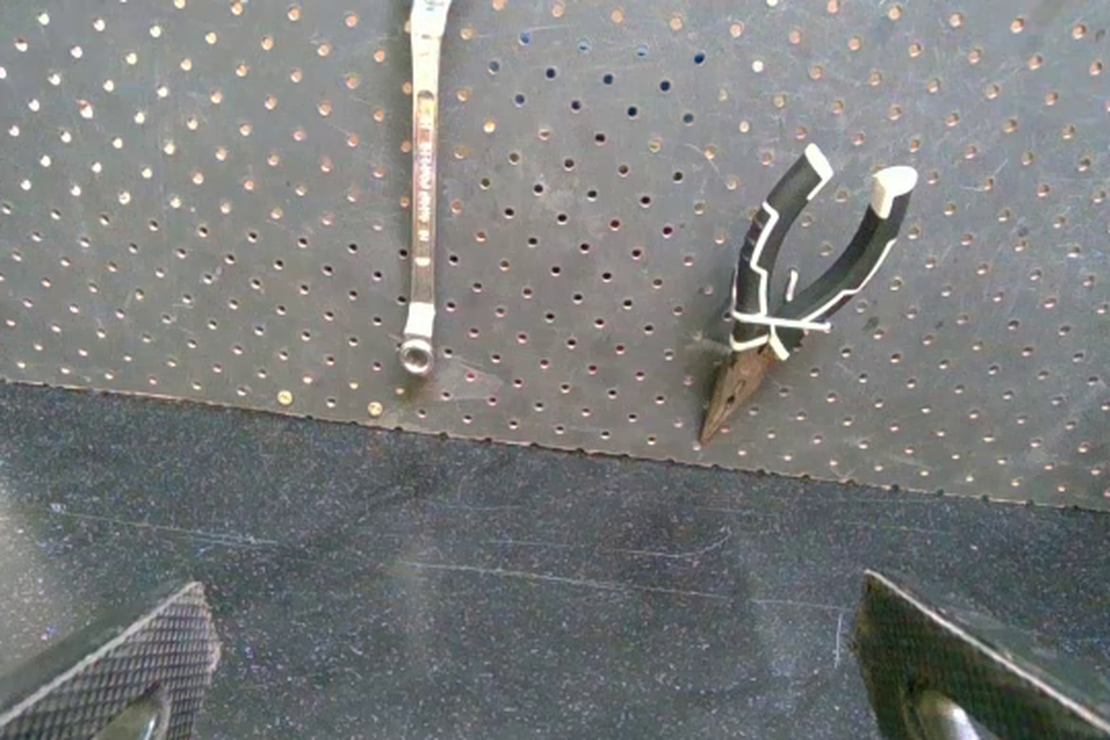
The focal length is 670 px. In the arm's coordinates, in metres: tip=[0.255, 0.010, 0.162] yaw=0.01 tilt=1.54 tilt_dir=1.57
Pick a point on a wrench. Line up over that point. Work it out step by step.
Wrench: pixel (422, 186)
Going straight down, the gripper lands: below the image
Error right in the image ≈ -0.060 m
Error up in the image ≈ 0.242 m
Image right, in the arm's axes = (cos(yaw), sin(yaw)) = (cos(0.01), sin(0.01)) = (1.000, 0.010)
Image up, in the arm's axes = (-sin(yaw), cos(yaw)) = (-0.010, 1.000)
Move = error right * image right + error up * image up = -0.060 * (1.000, 0.010) + 0.242 * (-0.010, 1.000) = (-0.062, 0.241) m
New position = tip + move = (0.255, 0.010) + (-0.062, 0.241) = (0.193, 0.251) m
Distance to move = sqrt((-0.062)^2 + 0.241^2) = 0.249 m
Lined up before the move (within 0.02 m)? 0.249 >= 0.02, so no
